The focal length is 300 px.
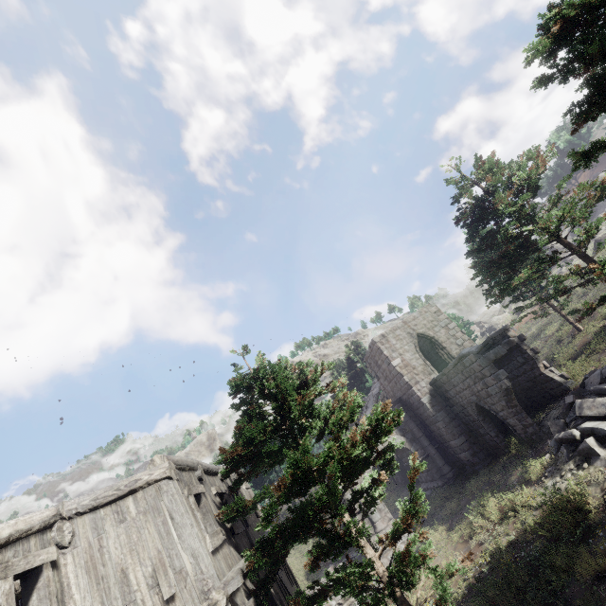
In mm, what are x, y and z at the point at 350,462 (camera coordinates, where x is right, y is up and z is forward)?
(1324, -4418, 8391)

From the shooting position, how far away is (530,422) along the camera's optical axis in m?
14.1

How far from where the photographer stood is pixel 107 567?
5.98 meters

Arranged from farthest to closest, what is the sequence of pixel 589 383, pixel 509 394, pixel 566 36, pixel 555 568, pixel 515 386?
pixel 515 386 → pixel 509 394 → pixel 589 383 → pixel 555 568 → pixel 566 36

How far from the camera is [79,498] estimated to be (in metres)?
6.68

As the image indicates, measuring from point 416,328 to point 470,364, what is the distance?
6840 millimetres

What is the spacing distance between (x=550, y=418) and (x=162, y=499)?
54.6ft

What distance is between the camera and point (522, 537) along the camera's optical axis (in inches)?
393

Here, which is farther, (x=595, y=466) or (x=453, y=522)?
(x=453, y=522)

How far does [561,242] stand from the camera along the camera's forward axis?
1302cm

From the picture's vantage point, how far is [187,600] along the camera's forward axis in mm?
5668

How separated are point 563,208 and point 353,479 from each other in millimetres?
12262

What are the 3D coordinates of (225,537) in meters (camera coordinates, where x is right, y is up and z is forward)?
(-1.95, -5.93, 7.67)

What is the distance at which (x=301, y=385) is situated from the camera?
989 cm

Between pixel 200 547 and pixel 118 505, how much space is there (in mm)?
2060

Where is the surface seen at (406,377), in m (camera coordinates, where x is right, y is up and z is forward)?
(6.96, -4.99, 20.34)

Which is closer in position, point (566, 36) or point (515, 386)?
point (566, 36)

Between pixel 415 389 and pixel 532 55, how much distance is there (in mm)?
17335

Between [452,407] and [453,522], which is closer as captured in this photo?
[453,522]

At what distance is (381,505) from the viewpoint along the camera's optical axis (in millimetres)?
18531

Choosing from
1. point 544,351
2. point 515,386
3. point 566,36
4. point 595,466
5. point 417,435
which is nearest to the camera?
point 566,36

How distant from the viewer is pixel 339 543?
713 centimetres

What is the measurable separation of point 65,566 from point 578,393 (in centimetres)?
1734
